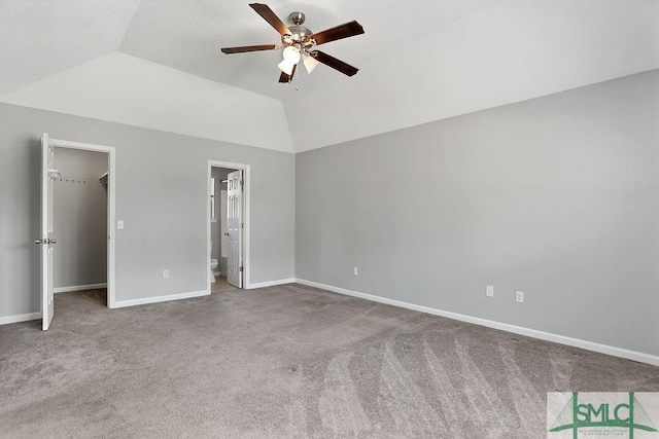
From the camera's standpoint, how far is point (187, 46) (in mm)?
3402

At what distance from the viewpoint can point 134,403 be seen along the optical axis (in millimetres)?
2086

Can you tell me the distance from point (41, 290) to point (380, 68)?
443cm

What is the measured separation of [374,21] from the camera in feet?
9.65

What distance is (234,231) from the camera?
582 centimetres

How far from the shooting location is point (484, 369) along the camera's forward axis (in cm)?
258

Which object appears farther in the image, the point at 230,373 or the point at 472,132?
the point at 472,132

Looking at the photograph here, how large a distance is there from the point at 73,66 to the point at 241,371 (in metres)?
3.55

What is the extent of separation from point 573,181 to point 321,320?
290 cm

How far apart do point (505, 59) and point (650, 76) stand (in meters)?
1.10

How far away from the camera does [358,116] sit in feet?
15.3

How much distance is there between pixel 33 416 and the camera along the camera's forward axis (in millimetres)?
1942

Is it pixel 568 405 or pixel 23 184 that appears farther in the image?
pixel 23 184

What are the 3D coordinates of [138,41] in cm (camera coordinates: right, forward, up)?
(-189, 330, 176)

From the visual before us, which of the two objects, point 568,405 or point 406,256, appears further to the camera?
point 406,256

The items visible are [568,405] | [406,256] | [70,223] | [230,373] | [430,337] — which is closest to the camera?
[568,405]

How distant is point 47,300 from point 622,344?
5449mm

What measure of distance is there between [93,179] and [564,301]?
6.89 meters

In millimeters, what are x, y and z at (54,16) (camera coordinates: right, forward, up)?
(-2067, 2506, 1522)

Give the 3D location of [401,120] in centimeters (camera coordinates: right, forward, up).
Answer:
(93, 434, 129)

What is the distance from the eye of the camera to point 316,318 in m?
3.96

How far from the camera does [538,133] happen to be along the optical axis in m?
3.29

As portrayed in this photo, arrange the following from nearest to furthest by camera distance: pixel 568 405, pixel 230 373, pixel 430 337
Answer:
1. pixel 568 405
2. pixel 230 373
3. pixel 430 337
